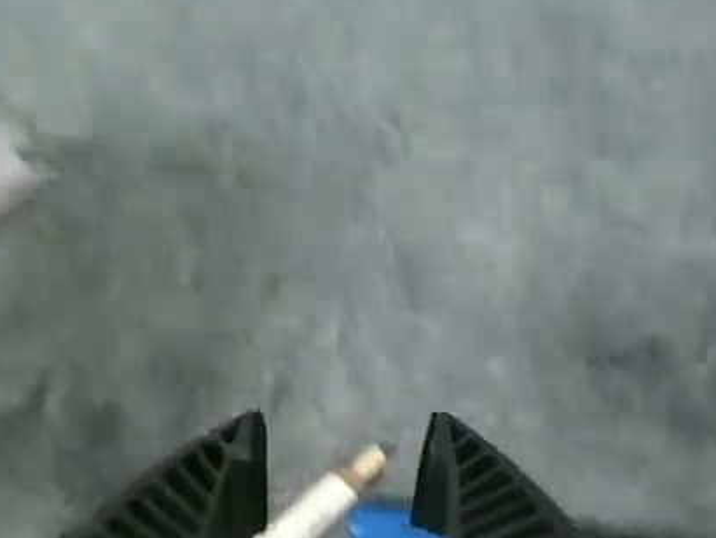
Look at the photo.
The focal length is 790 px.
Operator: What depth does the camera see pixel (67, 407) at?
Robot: 25.3 centimeters
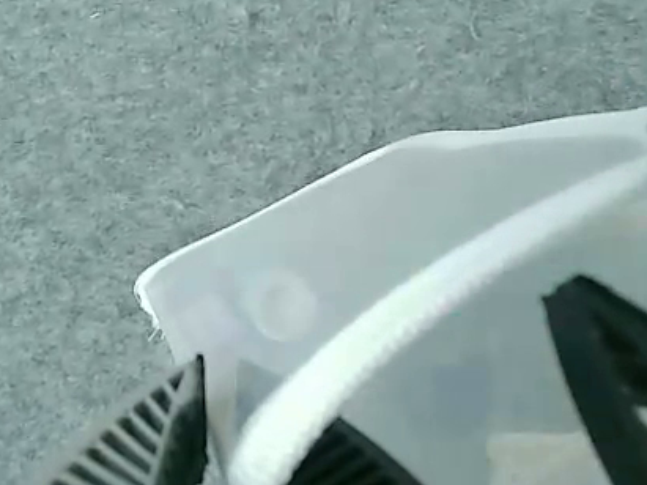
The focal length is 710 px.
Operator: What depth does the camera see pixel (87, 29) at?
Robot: 33.8 centimeters
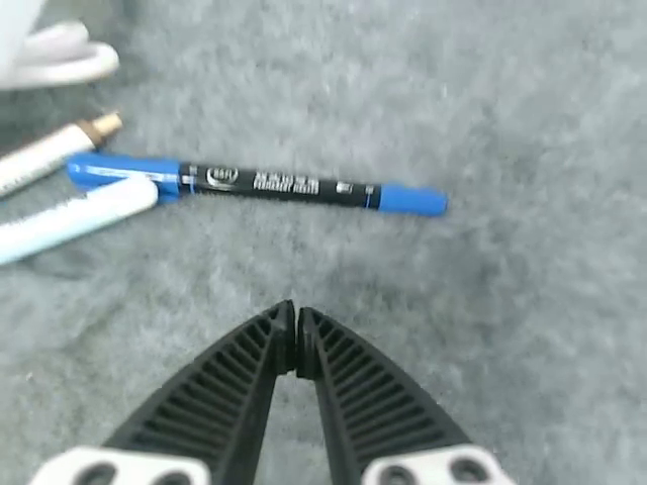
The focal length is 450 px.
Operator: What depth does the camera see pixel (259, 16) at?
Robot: 19.6 centimeters
